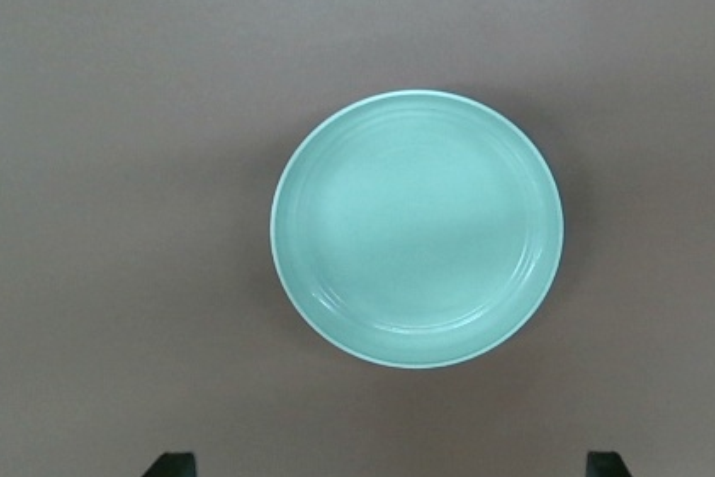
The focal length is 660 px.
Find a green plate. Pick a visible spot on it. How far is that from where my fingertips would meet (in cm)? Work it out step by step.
Where the fingertips would meet: pixel (393, 466), depth ≈ 16.4 cm
Green plate: pixel (416, 211), depth ≈ 46.4 cm
Forward = object depth - fingertip depth = 46.4 - 16.4 = 30.0 cm
Right of the fingertips ≈ -0.2 cm
Down from the fingertips ≈ -6.7 cm
Straight-line distance = sqrt(forward^2 + right^2 + down^2) = sqrt(30.0^2 + (-0.2)^2 + (-6.7)^2) = 30.7 cm
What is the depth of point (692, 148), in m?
0.463
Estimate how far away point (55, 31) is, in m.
0.426
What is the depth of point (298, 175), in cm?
44.2
